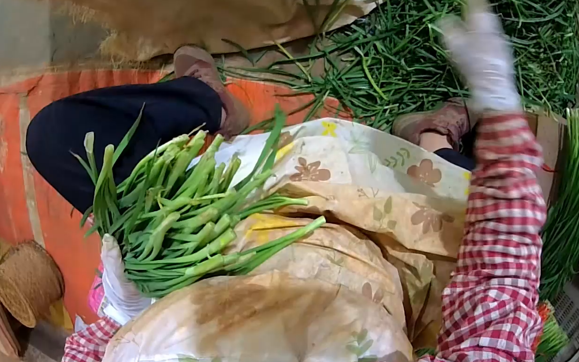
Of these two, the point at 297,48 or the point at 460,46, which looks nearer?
the point at 460,46

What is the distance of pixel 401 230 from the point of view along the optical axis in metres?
0.32

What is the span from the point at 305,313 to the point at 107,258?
25.1 centimetres

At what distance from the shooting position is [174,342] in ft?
0.55

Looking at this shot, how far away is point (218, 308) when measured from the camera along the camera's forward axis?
187mm

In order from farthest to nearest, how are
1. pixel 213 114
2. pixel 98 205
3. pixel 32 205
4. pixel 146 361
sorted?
pixel 32 205 → pixel 213 114 → pixel 98 205 → pixel 146 361

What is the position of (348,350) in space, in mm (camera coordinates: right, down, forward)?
(44, 112, 168)

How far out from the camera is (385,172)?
41.9 cm

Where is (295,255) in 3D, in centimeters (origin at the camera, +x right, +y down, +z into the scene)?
(0.7, 7.3, 27.6)

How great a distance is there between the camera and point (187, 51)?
0.55 meters

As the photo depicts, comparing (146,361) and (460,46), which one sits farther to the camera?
(460,46)

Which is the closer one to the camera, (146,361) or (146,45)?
(146,361)

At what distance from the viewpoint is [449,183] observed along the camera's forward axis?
443mm

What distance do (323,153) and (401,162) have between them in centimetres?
19.9

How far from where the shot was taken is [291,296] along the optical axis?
0.668 ft

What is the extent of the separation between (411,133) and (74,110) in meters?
0.59

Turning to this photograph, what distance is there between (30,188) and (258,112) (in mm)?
893

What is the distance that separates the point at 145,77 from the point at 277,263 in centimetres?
58.9

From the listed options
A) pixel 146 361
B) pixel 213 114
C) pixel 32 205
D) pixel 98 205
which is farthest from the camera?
pixel 32 205

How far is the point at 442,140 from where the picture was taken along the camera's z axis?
1.766 feet

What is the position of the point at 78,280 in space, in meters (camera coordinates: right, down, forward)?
(-0.816, 0.372, 0.842)

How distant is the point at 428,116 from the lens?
0.57 metres

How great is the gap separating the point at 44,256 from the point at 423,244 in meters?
1.21
